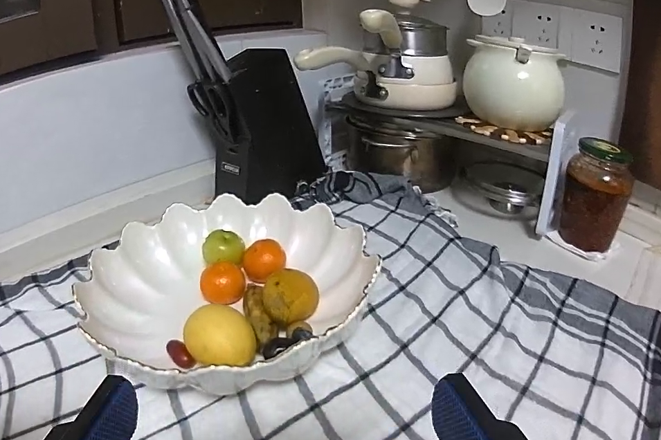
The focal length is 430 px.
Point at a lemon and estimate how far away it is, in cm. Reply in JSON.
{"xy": [217, 335], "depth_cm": 32.7}
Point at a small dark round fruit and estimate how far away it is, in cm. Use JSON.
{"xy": [175, 348], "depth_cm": 35.8}
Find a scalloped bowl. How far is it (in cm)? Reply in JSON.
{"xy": [140, 292], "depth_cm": 44.1}
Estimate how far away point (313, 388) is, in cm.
34.4
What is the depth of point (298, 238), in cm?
48.5
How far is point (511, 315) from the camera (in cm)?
39.3
